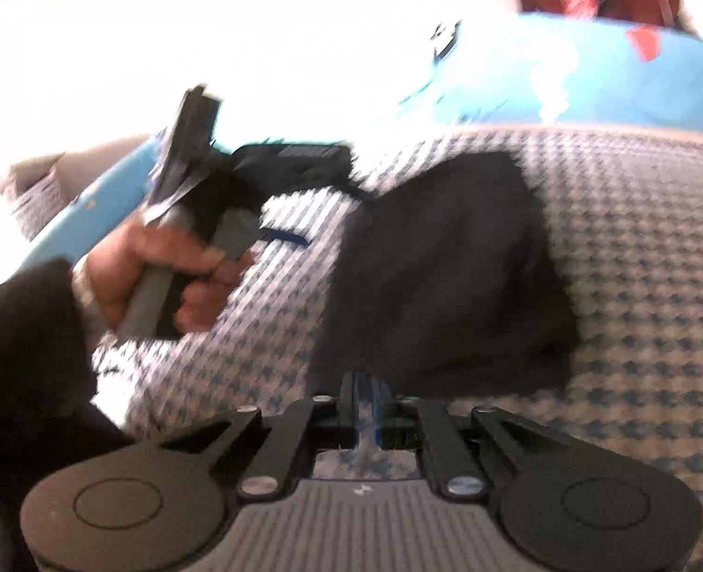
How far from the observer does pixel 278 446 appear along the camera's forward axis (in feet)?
0.227

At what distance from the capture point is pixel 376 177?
467 mm

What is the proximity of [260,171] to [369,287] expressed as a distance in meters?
0.138

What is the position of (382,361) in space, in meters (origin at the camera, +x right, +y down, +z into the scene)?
(0.022, 0.054, 0.246)

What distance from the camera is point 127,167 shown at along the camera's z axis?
2.254ft

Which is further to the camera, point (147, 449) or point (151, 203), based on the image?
point (151, 203)

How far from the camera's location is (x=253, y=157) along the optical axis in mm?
212

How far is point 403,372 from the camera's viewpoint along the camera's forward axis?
0.767 ft

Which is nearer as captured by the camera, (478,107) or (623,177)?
(623,177)

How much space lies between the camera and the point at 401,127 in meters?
0.525

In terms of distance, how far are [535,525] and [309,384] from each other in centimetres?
23.1

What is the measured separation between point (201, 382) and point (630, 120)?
0.642 meters

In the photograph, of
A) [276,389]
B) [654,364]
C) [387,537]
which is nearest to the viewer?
[387,537]

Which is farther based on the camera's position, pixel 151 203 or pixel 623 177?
pixel 623 177

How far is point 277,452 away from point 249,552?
2.9 cm

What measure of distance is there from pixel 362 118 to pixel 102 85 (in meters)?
0.845

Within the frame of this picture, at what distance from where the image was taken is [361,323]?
28.1 cm

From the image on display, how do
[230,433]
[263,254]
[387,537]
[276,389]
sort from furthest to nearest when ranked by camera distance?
[263,254]
[276,389]
[230,433]
[387,537]

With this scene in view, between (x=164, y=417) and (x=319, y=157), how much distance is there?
27.9cm

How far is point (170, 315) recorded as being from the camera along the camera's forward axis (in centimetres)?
19.3

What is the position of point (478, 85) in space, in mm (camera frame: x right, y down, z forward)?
(187, -303, 436)

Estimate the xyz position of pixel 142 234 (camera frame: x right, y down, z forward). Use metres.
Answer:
(-0.126, -0.032, 0.183)

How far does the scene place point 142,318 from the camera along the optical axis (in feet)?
0.613
